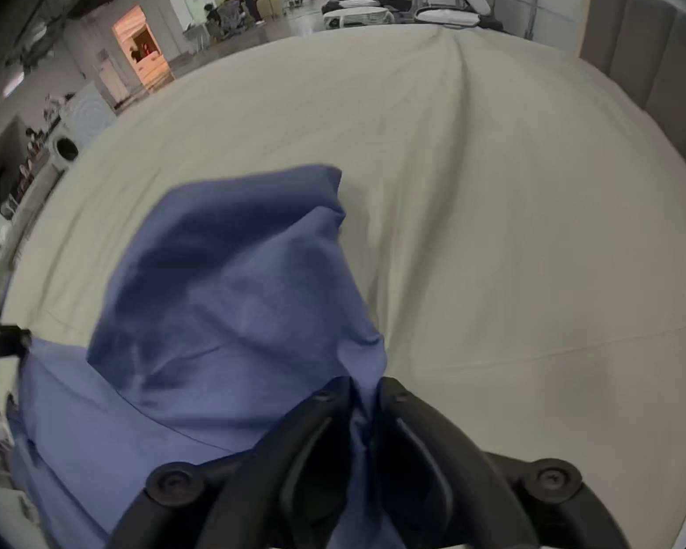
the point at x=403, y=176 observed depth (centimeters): 14
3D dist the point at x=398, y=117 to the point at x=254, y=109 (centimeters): 16
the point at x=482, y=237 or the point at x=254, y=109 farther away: point at x=254, y=109
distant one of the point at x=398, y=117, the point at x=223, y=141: point at x=223, y=141
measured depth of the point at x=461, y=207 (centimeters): 13
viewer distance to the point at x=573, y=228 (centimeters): 11
